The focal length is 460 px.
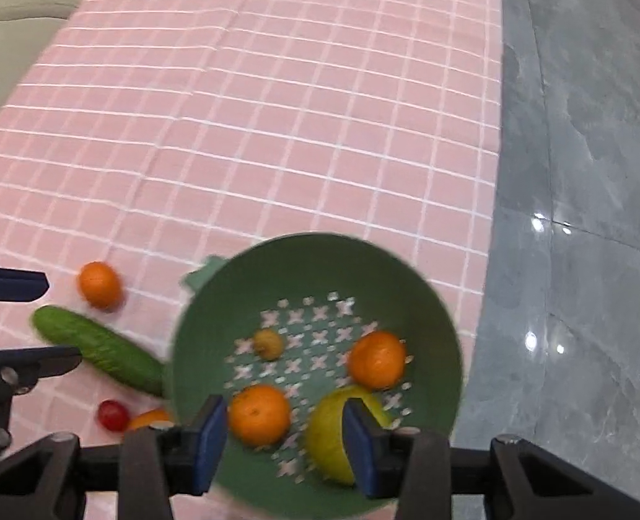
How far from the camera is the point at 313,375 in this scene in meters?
0.364

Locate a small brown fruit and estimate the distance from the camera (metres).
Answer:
(269, 343), 0.355 metres

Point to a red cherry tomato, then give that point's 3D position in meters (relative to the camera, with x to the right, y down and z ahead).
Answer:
[113, 413], at (-0.165, 0.122, 0.332)

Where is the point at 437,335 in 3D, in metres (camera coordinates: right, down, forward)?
(0.083, 0.052, 0.315)

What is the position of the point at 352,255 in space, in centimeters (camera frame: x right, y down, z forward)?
(2.3, -0.3, 33.5)

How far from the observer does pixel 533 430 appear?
708 millimetres

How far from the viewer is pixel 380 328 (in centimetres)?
37.3

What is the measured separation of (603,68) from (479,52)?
863 mm

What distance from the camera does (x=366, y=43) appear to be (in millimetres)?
509

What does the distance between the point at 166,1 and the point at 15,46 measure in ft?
0.882

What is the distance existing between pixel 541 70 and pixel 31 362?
123.3 centimetres

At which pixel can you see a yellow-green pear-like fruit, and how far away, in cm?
(329, 432), 29.3 cm

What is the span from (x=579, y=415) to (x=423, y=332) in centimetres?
59.5

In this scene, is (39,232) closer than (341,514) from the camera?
No

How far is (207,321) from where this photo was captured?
12.89 inches

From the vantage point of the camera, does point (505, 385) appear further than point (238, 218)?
Yes

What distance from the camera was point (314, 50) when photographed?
506 millimetres

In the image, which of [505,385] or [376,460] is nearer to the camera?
[376,460]

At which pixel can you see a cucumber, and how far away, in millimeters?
(101, 348), 339 millimeters

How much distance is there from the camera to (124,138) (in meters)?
0.464

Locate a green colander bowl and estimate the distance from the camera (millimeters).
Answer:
(225, 308), 339 millimeters

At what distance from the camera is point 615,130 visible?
0.959 meters
